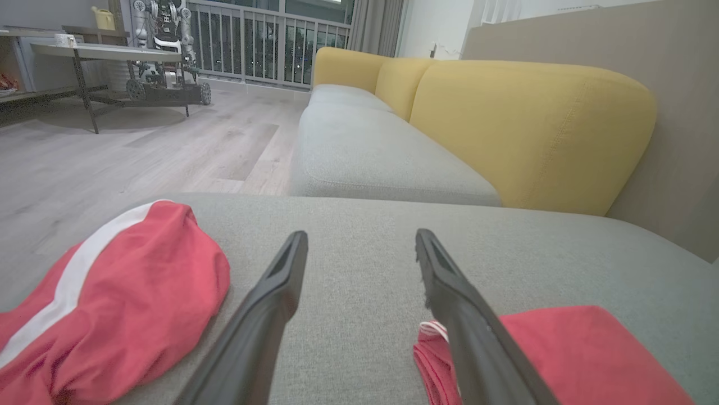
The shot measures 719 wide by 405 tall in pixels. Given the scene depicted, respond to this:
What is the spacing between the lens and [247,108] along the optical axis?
2792 millimetres

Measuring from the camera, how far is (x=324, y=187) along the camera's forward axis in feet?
2.082

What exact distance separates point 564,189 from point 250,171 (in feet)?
4.361

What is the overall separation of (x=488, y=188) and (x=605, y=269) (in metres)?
0.407

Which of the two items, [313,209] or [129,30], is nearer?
[313,209]

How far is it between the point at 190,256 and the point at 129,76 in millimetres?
3330

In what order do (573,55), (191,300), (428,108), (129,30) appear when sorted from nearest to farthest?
(191,300), (573,55), (428,108), (129,30)

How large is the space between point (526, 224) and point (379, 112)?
3.687ft

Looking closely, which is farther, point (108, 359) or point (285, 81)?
point (285, 81)

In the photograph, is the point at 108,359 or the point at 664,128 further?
the point at 664,128

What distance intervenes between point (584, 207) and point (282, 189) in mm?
1140

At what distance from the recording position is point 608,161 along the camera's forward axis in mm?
680

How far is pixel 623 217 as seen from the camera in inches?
29.35

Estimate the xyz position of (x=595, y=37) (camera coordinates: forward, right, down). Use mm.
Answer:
(873, 787, -594)

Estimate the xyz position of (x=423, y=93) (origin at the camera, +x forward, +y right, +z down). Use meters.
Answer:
(1.504, 0.348, -0.669)

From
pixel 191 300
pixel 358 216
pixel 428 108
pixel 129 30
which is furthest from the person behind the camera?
pixel 129 30

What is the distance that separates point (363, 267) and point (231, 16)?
4.215 meters

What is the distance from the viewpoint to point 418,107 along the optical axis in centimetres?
155.0

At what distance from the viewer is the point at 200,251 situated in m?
0.250

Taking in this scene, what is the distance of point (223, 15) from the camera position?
10.766 ft

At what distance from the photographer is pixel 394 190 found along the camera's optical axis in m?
0.664

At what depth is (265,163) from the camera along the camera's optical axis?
1557 mm

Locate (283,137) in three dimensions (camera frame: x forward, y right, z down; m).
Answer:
(2.079, -0.576, -0.585)
